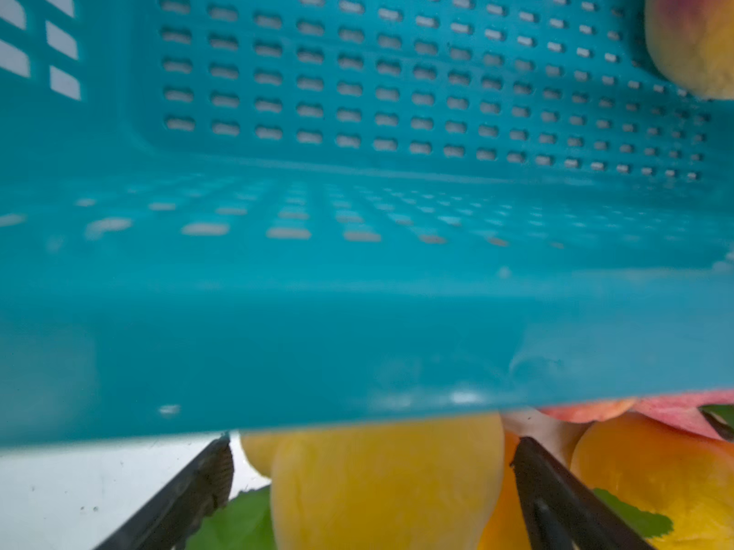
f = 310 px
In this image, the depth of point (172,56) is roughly 0.104 metres.
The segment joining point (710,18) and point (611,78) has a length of 0.034 metres.
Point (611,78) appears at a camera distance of 0.143 metres.
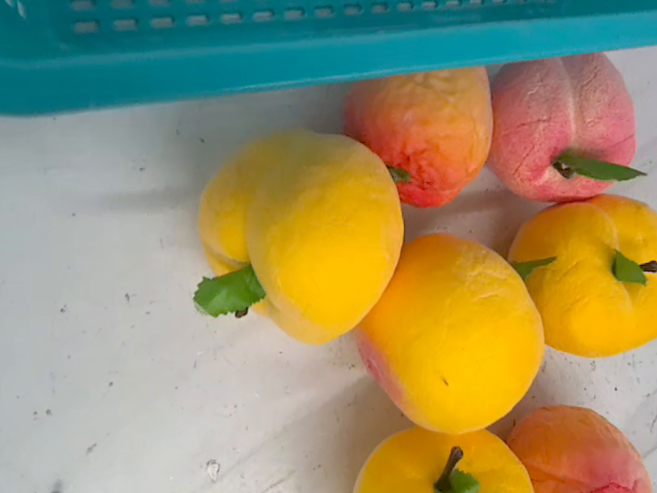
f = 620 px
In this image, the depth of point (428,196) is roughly 0.272 metres.
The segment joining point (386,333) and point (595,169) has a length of 0.113 metres.
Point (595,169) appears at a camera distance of 0.263 metres.
